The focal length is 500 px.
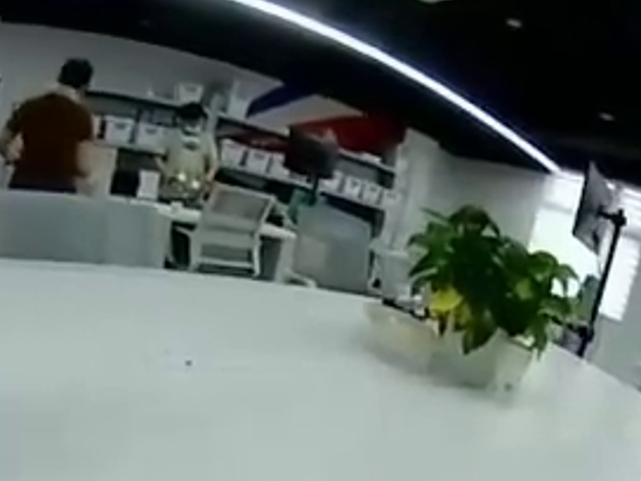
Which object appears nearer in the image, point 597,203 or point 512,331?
point 512,331

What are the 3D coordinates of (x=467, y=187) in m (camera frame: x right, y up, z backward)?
(2.171, 0.874, -7.187)

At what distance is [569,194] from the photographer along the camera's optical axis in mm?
6002

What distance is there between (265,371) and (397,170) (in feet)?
22.179

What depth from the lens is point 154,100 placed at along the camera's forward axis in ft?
17.309

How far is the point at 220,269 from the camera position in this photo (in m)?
3.148

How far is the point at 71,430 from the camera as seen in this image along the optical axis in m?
0.391

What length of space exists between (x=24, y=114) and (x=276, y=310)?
1.966 meters

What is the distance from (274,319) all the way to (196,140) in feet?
12.258

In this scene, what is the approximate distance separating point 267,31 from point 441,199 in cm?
360.9

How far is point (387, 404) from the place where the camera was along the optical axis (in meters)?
0.690

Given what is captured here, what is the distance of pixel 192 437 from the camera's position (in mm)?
443

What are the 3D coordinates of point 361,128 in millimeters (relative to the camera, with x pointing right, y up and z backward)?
(617, 1643, -7105)

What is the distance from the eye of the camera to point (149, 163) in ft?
17.478

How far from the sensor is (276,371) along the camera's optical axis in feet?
2.273

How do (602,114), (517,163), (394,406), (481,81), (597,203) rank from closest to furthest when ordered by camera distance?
(394,406)
(597,203)
(602,114)
(481,81)
(517,163)

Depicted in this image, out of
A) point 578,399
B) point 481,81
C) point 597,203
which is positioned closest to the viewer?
point 578,399

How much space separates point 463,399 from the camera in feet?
2.680

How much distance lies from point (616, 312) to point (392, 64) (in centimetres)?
367.8

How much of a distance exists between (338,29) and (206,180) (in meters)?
1.904

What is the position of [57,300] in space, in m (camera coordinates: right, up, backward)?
(-0.442, -0.083, -0.757)

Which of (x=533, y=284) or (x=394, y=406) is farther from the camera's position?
(x=533, y=284)
